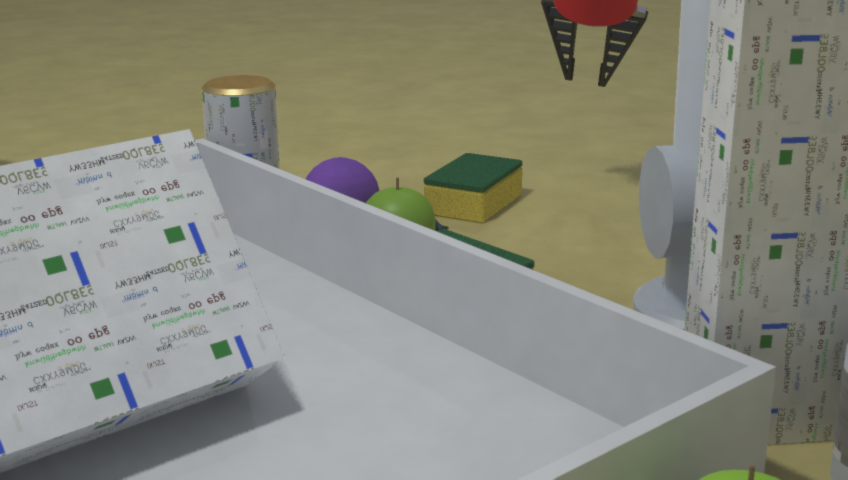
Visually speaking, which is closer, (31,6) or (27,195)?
(27,195)

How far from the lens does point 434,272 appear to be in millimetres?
812

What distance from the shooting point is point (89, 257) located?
0.667 m

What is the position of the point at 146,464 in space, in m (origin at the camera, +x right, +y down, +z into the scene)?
(-0.159, 0.128, 0.665)

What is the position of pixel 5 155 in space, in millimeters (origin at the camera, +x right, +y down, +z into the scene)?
(-456, -92, 1269)

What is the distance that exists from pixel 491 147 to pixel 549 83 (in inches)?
12.89

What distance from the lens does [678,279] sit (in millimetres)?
783

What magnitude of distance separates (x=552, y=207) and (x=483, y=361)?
0.338m

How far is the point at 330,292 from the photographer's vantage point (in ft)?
2.948

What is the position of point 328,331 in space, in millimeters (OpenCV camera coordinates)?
(-68, 65, 832)

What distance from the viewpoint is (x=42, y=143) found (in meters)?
1.313

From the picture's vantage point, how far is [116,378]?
25.53 inches

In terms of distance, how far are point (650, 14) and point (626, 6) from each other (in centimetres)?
113.0

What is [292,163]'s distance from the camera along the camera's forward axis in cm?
123.4

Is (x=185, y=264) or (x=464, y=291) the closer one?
(x=185, y=264)

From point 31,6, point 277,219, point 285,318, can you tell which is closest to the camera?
point 285,318

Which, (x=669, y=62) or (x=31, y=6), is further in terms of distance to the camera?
(x=31, y=6)

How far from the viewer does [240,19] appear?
206.9 cm

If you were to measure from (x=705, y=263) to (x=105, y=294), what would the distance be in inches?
13.53

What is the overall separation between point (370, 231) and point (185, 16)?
136.1cm

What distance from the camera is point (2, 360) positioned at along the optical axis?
2.035ft

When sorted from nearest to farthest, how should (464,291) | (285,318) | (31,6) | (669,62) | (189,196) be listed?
1. (189,196)
2. (464,291)
3. (285,318)
4. (669,62)
5. (31,6)

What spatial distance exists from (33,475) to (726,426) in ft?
1.251
